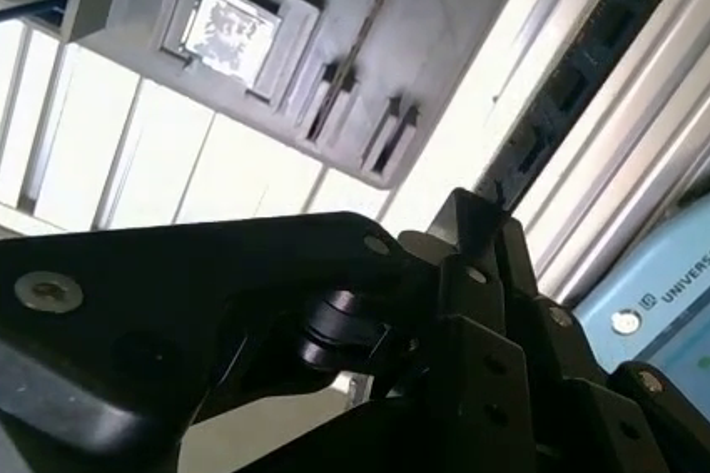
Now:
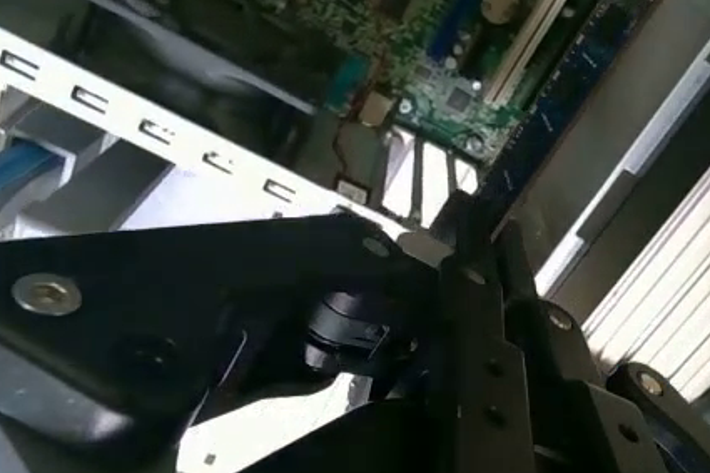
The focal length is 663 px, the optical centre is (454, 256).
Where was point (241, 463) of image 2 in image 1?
hidden
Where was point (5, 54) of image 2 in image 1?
out of view
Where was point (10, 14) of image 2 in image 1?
out of view
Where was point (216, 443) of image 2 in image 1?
hidden
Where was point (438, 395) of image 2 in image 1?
on the gripper
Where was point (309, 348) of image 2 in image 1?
on the gripper
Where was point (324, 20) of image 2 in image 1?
out of view
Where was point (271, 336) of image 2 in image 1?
on the gripper
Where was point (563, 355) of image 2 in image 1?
on the gripper
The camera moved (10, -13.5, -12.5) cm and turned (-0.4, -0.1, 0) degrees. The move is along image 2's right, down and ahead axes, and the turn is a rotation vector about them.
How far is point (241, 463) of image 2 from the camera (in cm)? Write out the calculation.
In image 1: hidden, so can't triangulate
Depth by eye ≈ 53.3 cm
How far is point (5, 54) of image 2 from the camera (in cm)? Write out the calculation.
In image 1: out of view, so can't triangulate
Depth by eye ≈ 20.4 cm
